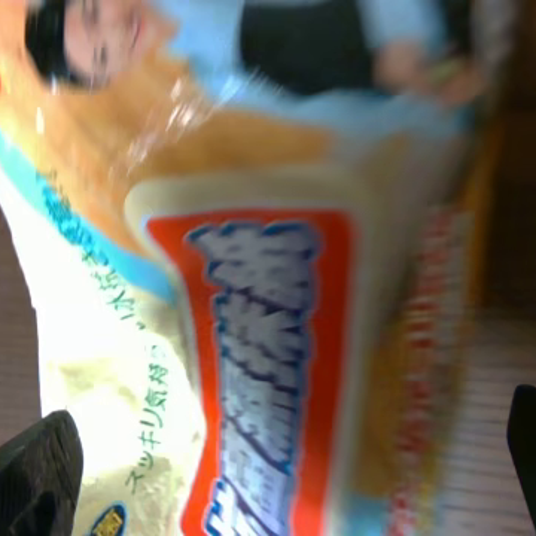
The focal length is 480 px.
Relative to the jaws, the side-to-side position of the wipes packet at (227, 142) is 1 cm left.
Looking down the gripper's axis, the fingertips are behind the wipes packet at (227, 142) by 1 cm.
